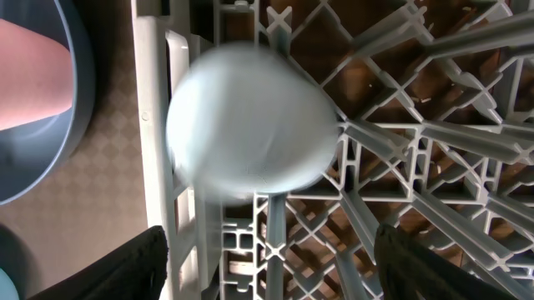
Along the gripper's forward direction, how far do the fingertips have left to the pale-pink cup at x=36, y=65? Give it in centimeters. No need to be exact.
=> Approximately 9 cm
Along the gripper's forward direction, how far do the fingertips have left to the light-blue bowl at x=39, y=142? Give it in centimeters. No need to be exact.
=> Approximately 13 cm
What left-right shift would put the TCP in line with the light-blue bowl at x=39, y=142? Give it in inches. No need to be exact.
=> Left by 7 in
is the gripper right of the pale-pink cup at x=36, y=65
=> Yes
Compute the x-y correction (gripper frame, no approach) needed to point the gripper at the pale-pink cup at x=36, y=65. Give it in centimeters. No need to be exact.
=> Left by 13 cm / up by 5 cm
